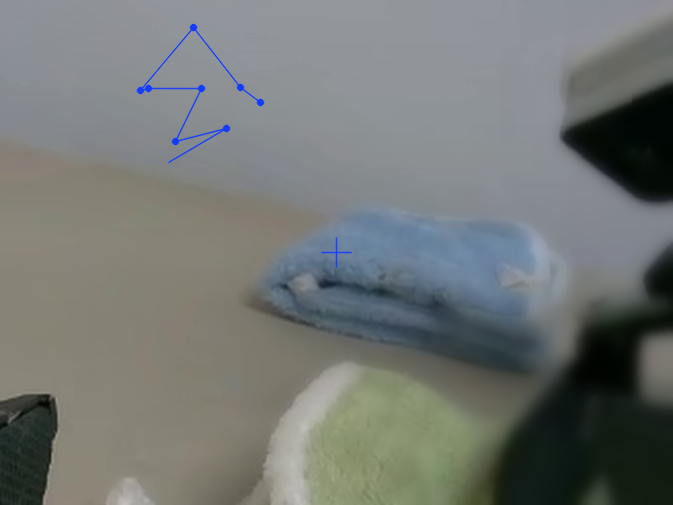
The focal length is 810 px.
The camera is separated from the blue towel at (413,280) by 15 in.
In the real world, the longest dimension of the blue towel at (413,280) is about 5 in.
